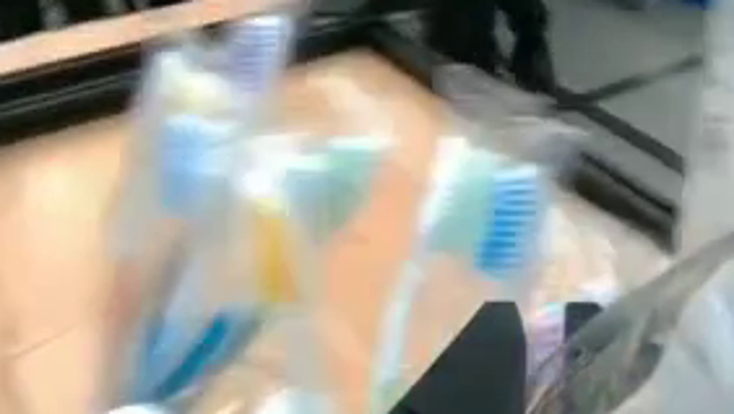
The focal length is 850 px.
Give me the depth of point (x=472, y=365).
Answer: around 0.084 m
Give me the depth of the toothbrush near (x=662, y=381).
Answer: around 0.065 m
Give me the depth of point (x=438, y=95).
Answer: around 0.594 m
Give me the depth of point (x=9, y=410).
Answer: around 0.381 m
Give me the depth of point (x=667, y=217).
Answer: around 0.425 m
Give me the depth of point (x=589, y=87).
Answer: around 2.393 m
